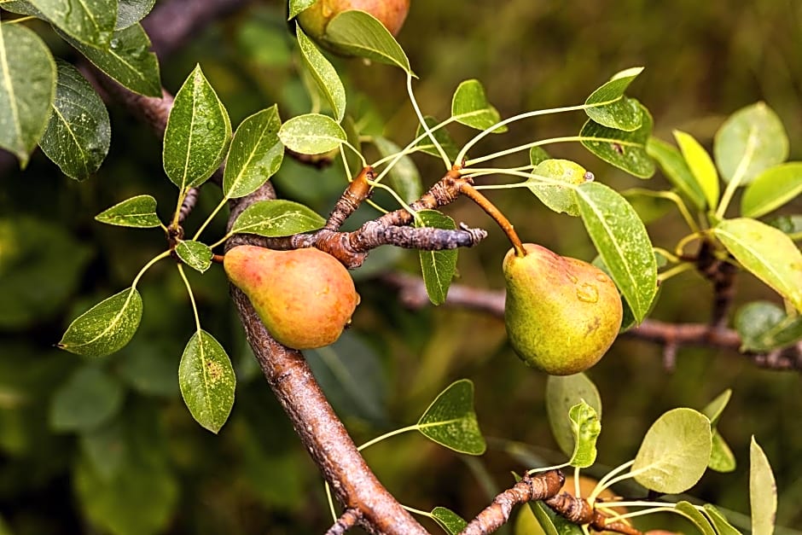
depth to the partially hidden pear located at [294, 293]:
0.601 m.
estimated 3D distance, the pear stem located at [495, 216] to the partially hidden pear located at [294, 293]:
0.104 m.
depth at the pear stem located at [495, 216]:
0.621 m.
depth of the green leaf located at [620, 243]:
0.589 m.
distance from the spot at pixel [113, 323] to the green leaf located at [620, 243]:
0.249 m.
